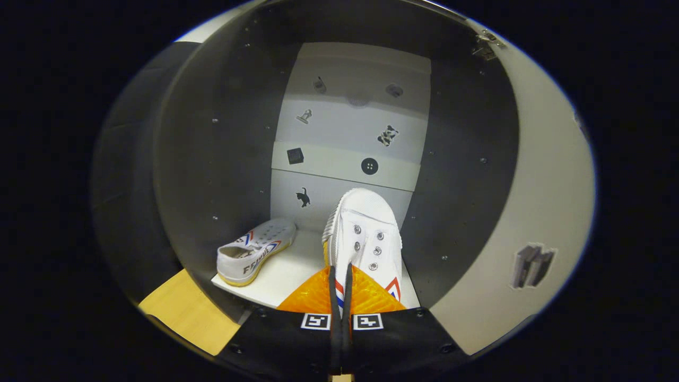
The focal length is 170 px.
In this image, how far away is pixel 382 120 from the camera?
0.35 m

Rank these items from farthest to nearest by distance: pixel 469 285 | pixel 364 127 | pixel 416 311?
pixel 364 127
pixel 469 285
pixel 416 311

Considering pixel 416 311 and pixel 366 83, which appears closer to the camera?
pixel 416 311

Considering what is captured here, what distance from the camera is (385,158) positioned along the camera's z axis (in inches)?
14.73

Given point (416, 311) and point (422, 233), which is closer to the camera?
point (416, 311)

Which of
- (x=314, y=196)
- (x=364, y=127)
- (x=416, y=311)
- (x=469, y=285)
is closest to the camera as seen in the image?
(x=416, y=311)

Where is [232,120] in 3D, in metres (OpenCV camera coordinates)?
(-0.169, -0.134, 0.197)

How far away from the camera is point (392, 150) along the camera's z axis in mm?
368

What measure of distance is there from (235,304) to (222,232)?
0.664 feet

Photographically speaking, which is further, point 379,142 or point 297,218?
point 297,218

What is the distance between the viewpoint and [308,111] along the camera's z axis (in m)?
0.34

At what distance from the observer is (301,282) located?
0.25 m

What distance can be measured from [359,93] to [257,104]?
0.738 feet

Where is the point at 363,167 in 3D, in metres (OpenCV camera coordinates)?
(0.044, -0.077, 0.382)

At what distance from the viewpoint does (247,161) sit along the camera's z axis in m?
0.28

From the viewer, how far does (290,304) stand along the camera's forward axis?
0.259 feet

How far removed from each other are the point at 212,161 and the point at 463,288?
36.8 centimetres

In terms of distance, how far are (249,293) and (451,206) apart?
13.21 inches

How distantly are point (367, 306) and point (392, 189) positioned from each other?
34.2cm

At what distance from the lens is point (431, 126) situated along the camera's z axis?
31.9 cm

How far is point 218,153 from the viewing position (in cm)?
19.3

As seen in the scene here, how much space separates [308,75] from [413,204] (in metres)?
0.43

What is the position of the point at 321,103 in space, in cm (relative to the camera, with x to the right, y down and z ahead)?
(-5.1, -24.7, 33.9)
